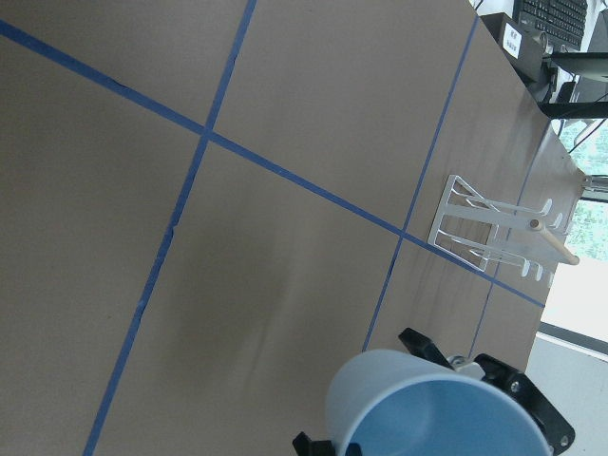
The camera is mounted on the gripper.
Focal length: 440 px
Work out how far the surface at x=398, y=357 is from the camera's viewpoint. roughly 28.5cm
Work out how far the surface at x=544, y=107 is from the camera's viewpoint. roughly 112.9cm
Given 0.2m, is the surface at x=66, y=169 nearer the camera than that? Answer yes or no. no
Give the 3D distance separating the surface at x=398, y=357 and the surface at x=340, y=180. roughly 35.1cm
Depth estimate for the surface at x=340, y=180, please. roughly 60.2cm
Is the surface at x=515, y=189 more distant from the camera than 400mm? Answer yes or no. yes
